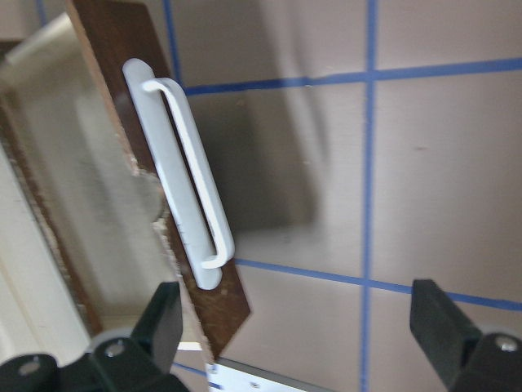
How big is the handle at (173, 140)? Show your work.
Actual size ≈ 19.3 cm
Endpoints: (148, 65), (220, 277)
Apparent size = √((220 - 148)² + (277 - 65)²) = 224 px
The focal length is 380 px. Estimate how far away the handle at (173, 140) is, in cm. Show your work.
Distance = focal length × actual size / apparent size = 380 × 19.3 / 224 = 32.7 cm
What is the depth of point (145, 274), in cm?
41.8
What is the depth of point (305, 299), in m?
0.504
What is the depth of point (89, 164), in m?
0.391
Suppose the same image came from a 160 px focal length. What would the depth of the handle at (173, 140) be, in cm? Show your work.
Distance = focal length × actual size / apparent size = 160 × 19.3 / 224 = 13.8 cm
